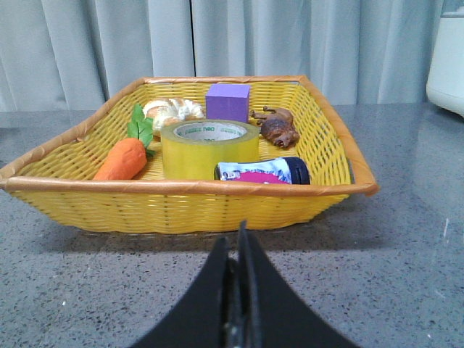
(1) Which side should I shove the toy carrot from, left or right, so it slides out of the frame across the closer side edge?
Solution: right
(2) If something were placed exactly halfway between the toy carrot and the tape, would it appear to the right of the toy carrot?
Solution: yes
